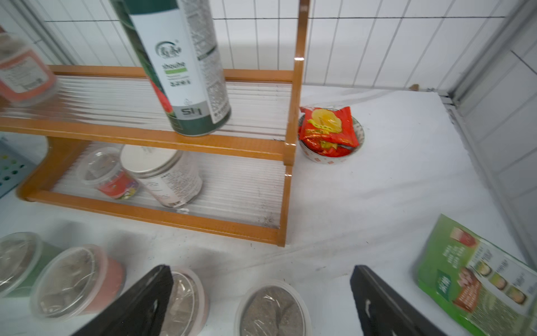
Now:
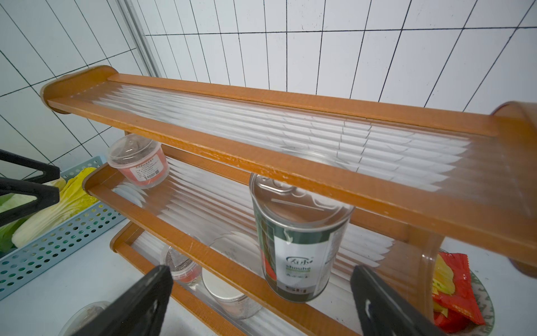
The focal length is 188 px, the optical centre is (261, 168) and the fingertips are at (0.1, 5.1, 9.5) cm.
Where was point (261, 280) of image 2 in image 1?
[171, 132]
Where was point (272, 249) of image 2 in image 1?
[149, 62]
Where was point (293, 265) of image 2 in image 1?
[167, 61]
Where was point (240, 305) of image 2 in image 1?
[172, 182]
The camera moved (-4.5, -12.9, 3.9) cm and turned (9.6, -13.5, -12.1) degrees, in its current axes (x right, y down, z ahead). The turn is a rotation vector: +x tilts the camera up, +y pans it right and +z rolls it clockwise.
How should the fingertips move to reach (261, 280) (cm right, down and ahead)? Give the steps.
In image 1: (171, 132)
Lens distortion: small, but non-square pixels can throw off triangulation
Depth ~ 20.5 cm
Right of the camera ~ 0.0 cm
Down from the camera ~ 11.4 cm
Offset = (right, down, depth) - fingertips = (0.0, 11.4, 20.5) - (0.1, 5.1, 9.5) = (-0.1, 6.3, 11.0) cm
Would closing now pinch that exact spot? no
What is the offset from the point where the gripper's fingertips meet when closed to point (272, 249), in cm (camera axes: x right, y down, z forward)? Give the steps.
In image 1: (149, 62)
Lens distortion: small
Without the rotation = (149, 62) rotated by (-9.6, 13.5, 12.1) degrees = (225, 94)
Disparity in y = 94 - 249 = -155 px
Pixels from centre = 94 - 168 = -74 px
Depth = (focal length * move down - pixels from centre * move ahead) / disparity = (188 * (-12.9) - (-74) * 3.9) / (-155) = (-2425.2 - (-288.6)) / (-155) = -2136.6 / (-155) = 13.8 cm
Right of the camera ~ 0.8 cm
Down from the camera ~ 5.6 cm
Offset = (right, down, depth) - fingertips = (0.8, 5.6, 13.8) - (0.1, 5.1, 9.5) = (0.7, 0.5, 4.3) cm
Would closing now pinch that exact spot? no
